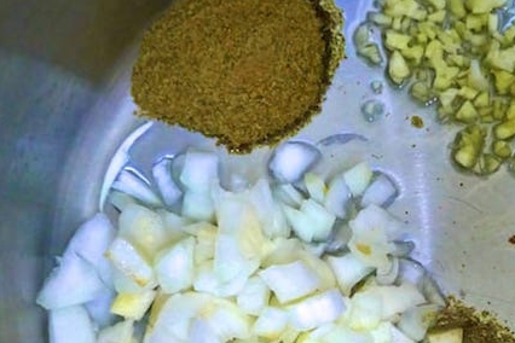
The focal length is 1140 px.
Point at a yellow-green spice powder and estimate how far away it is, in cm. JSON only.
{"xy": [239, 56], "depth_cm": 28.0}
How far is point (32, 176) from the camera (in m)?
0.279
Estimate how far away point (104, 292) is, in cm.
27.9
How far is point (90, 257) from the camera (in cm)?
27.8
